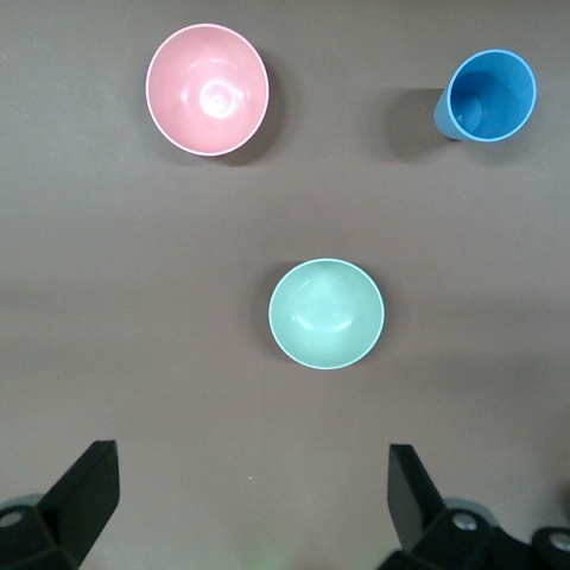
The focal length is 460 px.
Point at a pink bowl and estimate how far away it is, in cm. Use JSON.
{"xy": [207, 83], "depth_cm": 53.0}
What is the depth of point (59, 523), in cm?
11.3
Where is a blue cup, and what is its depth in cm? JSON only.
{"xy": [487, 103], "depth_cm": 51.6}
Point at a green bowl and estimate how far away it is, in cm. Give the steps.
Pixel: (325, 305)
Opposite edges: (268, 314), (384, 314)
Size in pixels = 384 − 268 = 116 px
Real size ≈ 14.1 cm
Depth = focal length × real size ÷ size in pixels = 460 × 14.1 ÷ 116 = 55.9 cm
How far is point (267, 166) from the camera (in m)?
0.560
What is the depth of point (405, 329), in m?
0.591
